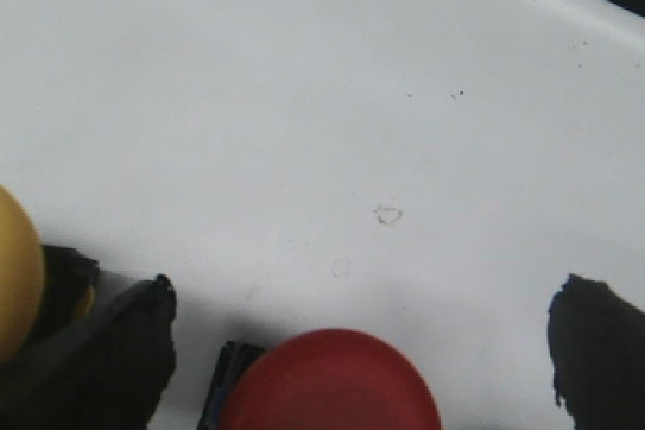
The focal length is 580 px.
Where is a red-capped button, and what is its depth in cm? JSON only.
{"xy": [334, 413], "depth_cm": 9.7}
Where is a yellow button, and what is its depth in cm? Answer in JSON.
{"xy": [14, 252], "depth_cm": 9.0}
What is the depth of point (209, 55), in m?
0.188
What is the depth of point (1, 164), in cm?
16.2
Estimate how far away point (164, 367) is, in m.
0.106
